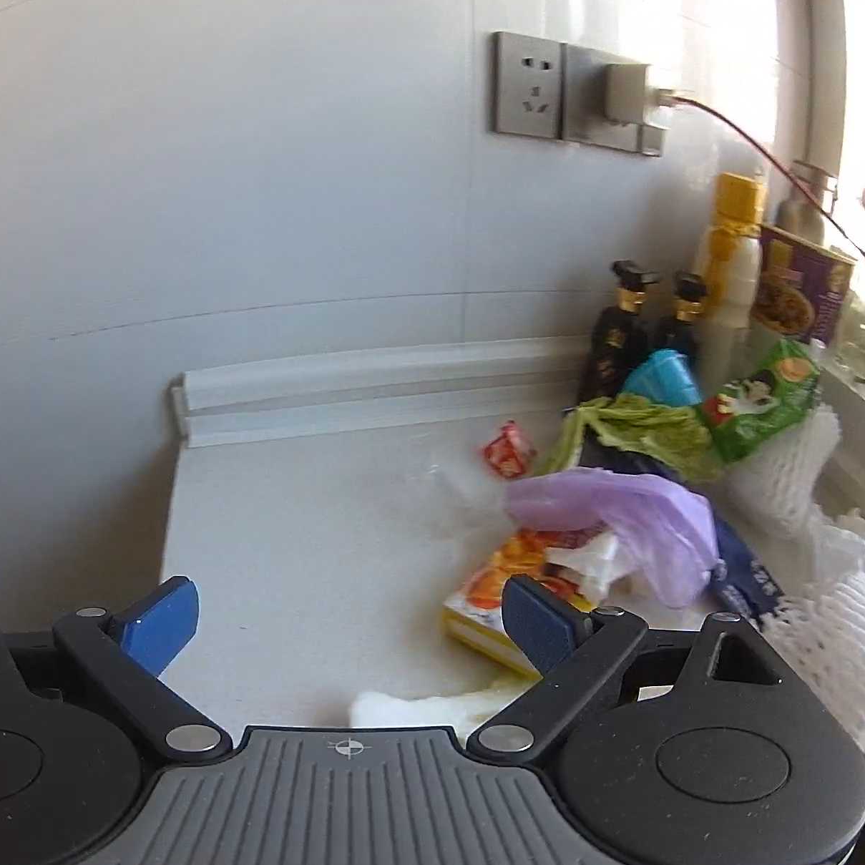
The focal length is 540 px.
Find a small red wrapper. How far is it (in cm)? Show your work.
Pixel: (511, 454)
Opposite edges: (494, 468), (525, 437)
Apparent span = sqrt((525 - 494)^2 + (468 - 437)^2) = 44 px
Physical span ≈ 3.6 cm
Distance = focal length * physical span / apparent span = 540 * 3.6 / 44 = 44.2 cm
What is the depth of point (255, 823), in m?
0.043
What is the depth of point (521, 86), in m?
0.336
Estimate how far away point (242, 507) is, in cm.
39.3
